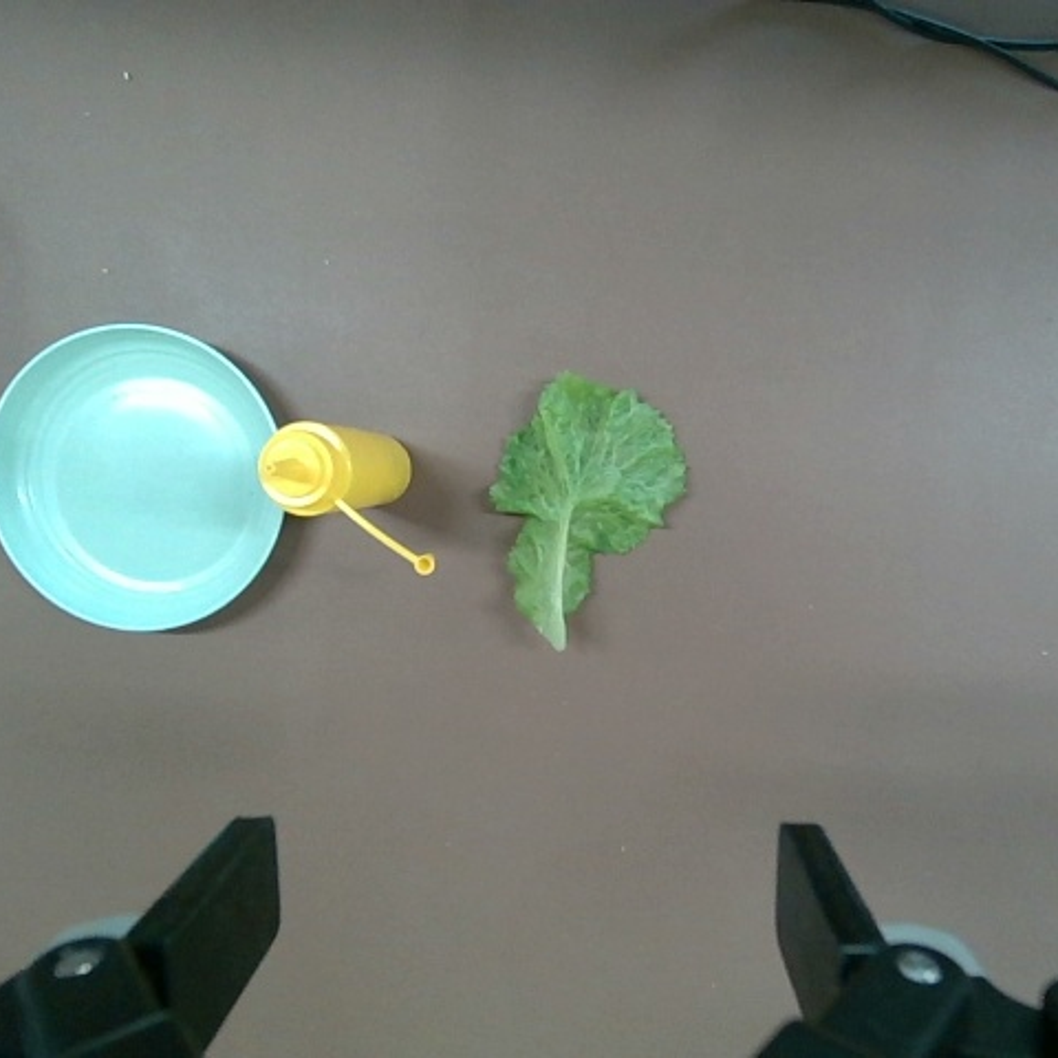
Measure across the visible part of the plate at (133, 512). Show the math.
Real size: about 19.9 cm
Edge pixels: (133, 325), (133, 629)
Size in the image = 629 - 325 = 304 px
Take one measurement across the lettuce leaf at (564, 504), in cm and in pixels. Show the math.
Real size: about 13.9 cm
Edge pixels: (512, 571), (645, 404)
Size in the image = sqrt((645 - 512)^2 + (571 - 404)^2) = 213 px
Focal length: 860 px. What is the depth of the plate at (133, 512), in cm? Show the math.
Distance = focal length * real size / size in the image = 860 * 19.9 / 304 = 56.3 cm
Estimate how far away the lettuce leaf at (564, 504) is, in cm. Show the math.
Distance = focal length * real size / size in the image = 860 * 13.9 / 213 = 56.1 cm
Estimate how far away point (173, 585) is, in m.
0.570
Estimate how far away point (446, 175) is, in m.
0.556
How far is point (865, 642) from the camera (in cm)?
57.6
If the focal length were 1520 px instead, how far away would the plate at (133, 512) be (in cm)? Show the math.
Distance = focal length * real size / size in the image = 1520 * 19.9 / 304 = 99.5 cm
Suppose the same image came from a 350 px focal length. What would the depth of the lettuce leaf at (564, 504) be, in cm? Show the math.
Distance = focal length * real size / size in the image = 350 * 13.9 / 213 = 22.8 cm
